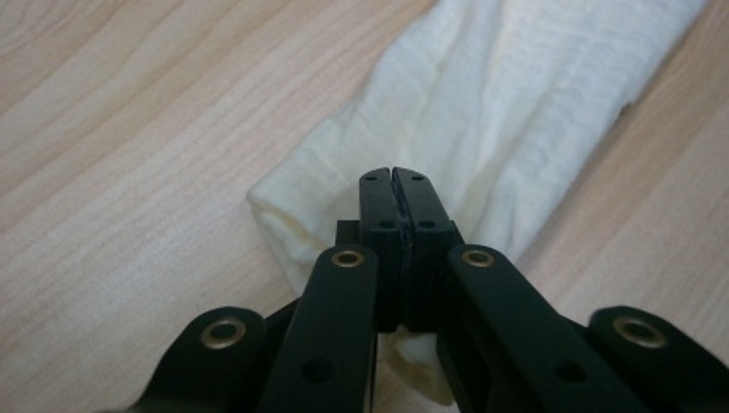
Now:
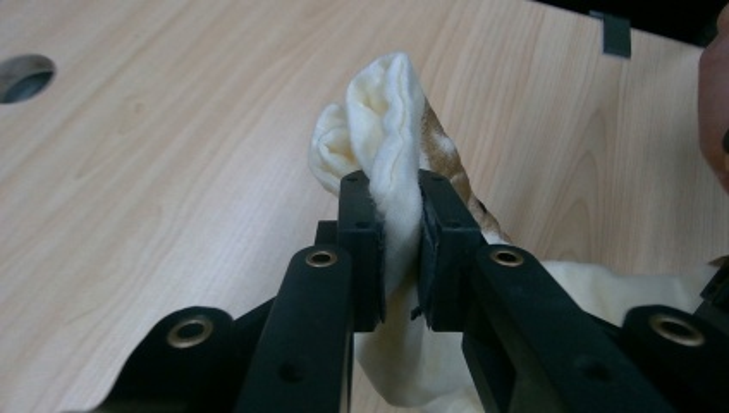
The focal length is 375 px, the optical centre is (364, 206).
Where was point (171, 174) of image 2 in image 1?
out of view
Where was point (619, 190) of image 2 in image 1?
out of view
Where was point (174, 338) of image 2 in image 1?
on the gripper
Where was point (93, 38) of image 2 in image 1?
out of view
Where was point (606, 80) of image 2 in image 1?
out of view
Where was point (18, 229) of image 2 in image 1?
out of view
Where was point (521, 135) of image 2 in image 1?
out of view
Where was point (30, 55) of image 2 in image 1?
out of view
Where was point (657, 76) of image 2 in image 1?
out of view
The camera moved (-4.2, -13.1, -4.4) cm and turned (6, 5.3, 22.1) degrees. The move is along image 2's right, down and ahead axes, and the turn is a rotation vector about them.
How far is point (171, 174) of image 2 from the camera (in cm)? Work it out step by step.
Match in image 1: out of view, so can't triangulate
Depth ≈ 23.9 cm
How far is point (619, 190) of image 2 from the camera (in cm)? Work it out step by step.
Match in image 1: out of view, so can't triangulate
Depth ≈ 23.7 cm
